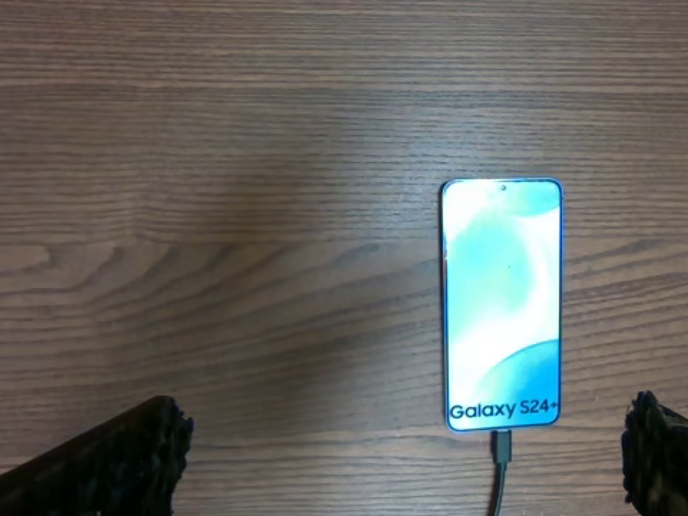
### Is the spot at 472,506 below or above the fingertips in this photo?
below

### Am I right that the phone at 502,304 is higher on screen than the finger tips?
yes

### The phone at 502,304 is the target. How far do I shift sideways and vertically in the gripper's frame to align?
right 57 mm, down 81 mm

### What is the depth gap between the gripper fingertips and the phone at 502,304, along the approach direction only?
178 mm

